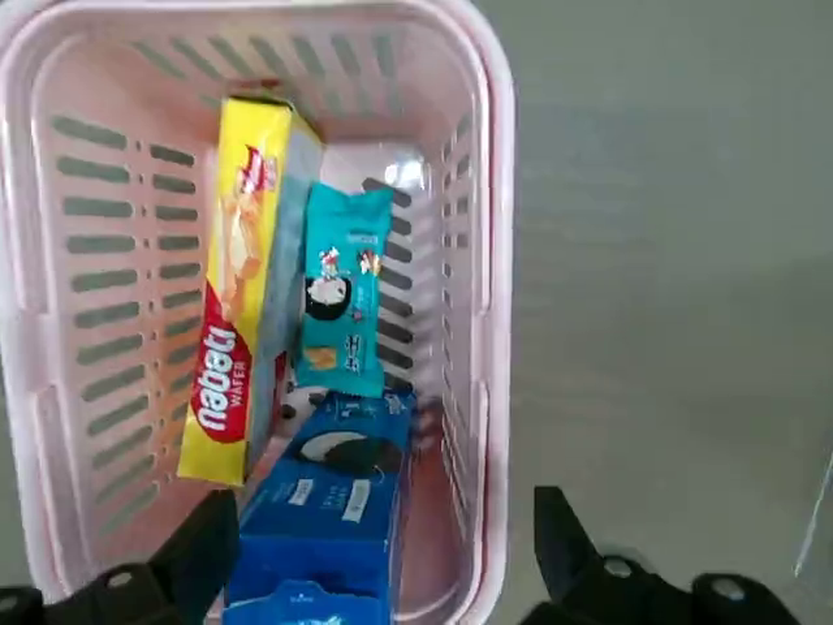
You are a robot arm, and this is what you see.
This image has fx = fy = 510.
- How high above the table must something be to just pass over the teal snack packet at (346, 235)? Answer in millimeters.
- 40 millimeters
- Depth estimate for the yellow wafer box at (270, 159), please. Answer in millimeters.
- 238 millimeters
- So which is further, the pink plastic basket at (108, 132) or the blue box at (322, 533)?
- The pink plastic basket
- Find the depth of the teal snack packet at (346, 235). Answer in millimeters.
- 304 millimeters
